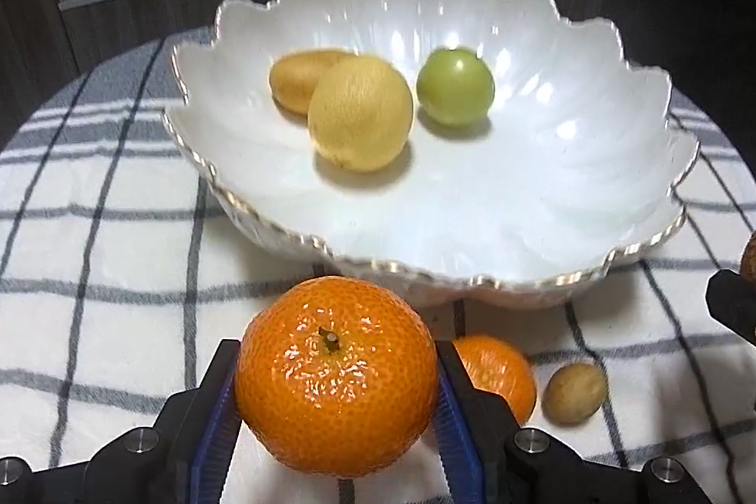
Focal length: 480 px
1. Which horizontal direction in the frame leads the lemon located at x=360, y=115 to the white scalloped bowl located at x=518, y=213?
Right
2. To put the checked cloth located at x=94, y=283 where the smooth green round fruit located at x=454, y=81 is, should it go right or left in the photo?
Right
3. The direction from the white scalloped bowl located at x=518, y=213 to the smooth green round fruit located at x=454, y=81 in the image: down or up?
Up
4. Considering only width, is the lemon located at x=360, y=115 narrow enough to pass between fingers opened to 7 centimetres? Write 1 for yes and 0 for no.
1
5. Which direction in the image, down or up, should the checked cloth located at x=94, y=283 be moved toward the lemon located at x=360, y=115?
Up
